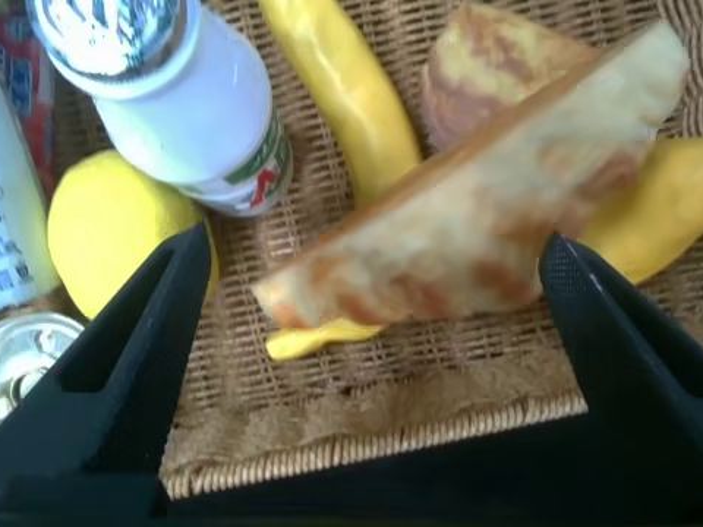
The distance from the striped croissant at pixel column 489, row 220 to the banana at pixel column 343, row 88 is 10.1 cm.
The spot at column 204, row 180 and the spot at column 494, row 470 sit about 20.6 cm from each other.
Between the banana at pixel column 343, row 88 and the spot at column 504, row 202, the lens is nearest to the spot at column 504, row 202.
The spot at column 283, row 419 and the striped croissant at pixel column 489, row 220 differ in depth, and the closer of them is the striped croissant at pixel column 489, row 220.
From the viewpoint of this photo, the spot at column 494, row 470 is 24.7 cm away.
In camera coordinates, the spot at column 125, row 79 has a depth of 9.5 cm.
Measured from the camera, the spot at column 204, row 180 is 14.7 cm away.
